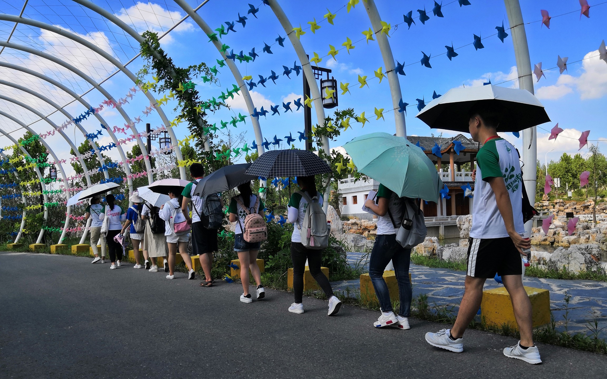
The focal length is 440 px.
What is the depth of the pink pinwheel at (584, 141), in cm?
371.5
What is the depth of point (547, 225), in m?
4.176
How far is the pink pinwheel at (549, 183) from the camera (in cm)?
399.6
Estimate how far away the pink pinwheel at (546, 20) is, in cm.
410.9
